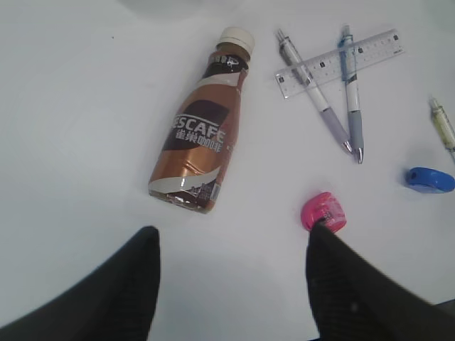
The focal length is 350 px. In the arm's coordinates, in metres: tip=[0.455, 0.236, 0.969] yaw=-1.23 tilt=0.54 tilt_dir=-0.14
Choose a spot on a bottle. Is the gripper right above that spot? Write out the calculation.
Bottle: pixel (187, 177)
Where the gripper would land: (170, 215)
Offset right in the image ≈ 0.006 m
Offset up in the image ≈ 0.032 m
Image right, in the arm's axes = (cos(yaw), sin(yaw)) = (cos(-1.23), sin(-1.23)) = (0.334, -0.942)
Image up, in the arm's axes = (-sin(yaw), cos(yaw)) = (0.942, 0.334)
Move = offset right * image right + offset up * image up = 0.006 * (0.334, -0.942) + 0.032 * (0.942, 0.334) = (0.032, 0.005) m
Goal = tip + move = (0.455, 0.236) + (0.032, 0.005) = (0.487, 0.241) m
Length of the move = sqrt(0.032^2 + 0.005^2) = 0.032 m
Lined up (within 0.02 m)? 0.032 >= 0.02, so no
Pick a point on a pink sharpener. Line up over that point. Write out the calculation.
Pink sharpener: pixel (324, 206)
Where the gripper would land: (170, 215)
Offset right in the image ≈ 0.149 m
Offset up in the image ≈ 0.009 m
Image right, in the arm's axes = (cos(yaw), sin(yaw)) = (cos(-1.23), sin(-1.23)) = (0.334, -0.942)
Image up, in the arm's axes = (-sin(yaw), cos(yaw)) = (0.942, 0.334)
Move = offset right * image right + offset up * image up = 0.149 * (0.334, -0.942) + 0.009 * (0.942, 0.334) = (0.058, -0.137) m
Goal = tip + move = (0.455, 0.236) + (0.058, -0.137) = (0.513, 0.099) m
Length of the move = sqrt(0.058^2 + (-0.137)^2) = 0.149 m
Lined up before moving (within 0.02 m)? 0.149 >= 0.02, so no
